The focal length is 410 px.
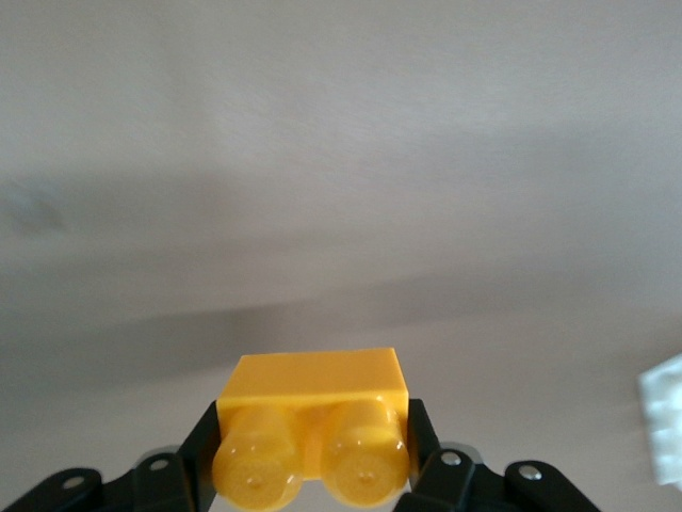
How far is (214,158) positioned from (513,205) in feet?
0.642

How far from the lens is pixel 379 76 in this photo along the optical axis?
0.242 meters

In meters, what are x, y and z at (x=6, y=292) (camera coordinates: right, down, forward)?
(-0.187, 0.018, 0.227)

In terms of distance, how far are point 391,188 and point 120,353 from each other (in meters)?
0.195

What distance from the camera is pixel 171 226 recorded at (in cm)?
23.8

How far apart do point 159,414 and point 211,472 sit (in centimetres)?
15.7

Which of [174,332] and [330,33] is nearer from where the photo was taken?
[330,33]

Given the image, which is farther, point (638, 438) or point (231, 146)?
point (638, 438)

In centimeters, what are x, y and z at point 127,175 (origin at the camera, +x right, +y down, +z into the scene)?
(-12.0, -4.7, 22.7)

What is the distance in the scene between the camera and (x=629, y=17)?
267mm

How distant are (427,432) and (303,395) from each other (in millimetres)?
41

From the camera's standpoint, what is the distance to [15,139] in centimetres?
21.1

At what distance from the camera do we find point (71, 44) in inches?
8.14

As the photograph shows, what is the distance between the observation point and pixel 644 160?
0.295m

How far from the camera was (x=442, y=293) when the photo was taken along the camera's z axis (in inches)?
11.27

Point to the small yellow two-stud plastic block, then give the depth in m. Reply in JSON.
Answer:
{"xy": [314, 440], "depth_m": 0.132}

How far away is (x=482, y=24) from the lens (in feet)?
0.813

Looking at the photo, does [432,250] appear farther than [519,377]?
No
